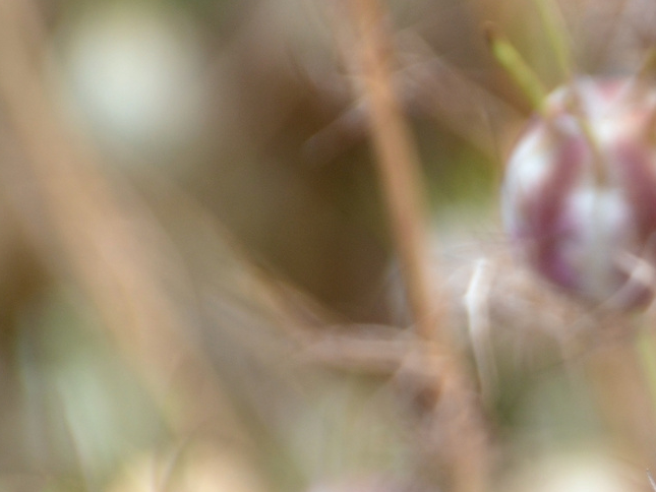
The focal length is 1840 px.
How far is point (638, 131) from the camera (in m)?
0.18
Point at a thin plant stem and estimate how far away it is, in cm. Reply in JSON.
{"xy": [446, 415], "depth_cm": 21.5}
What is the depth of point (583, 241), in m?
0.18
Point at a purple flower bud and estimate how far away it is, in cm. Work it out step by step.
Location: (606, 190)
Edge pixels: (603, 302), (609, 79)
Size in the image = sqrt((609 - 603)**2 + (302 - 79)**2) = 223 px
True size ~ 2.2 cm
Depth = focal length * true size / size in the image = 1840 * 2.2 / 223 = 18.2 cm
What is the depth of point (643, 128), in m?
0.18
